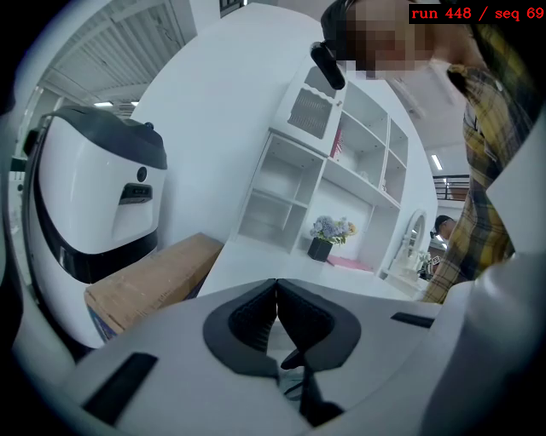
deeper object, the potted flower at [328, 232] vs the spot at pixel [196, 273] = the potted flower at [328, 232]
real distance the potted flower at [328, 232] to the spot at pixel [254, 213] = 0.419 m
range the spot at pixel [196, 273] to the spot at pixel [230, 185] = 0.500 m
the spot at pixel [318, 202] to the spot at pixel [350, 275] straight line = 0.486 m
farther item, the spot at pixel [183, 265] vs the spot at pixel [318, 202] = the spot at pixel [318, 202]
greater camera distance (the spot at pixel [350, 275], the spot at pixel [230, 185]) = the spot at pixel [230, 185]
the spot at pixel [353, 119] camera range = 0.549 m
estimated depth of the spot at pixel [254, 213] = 0.757 m
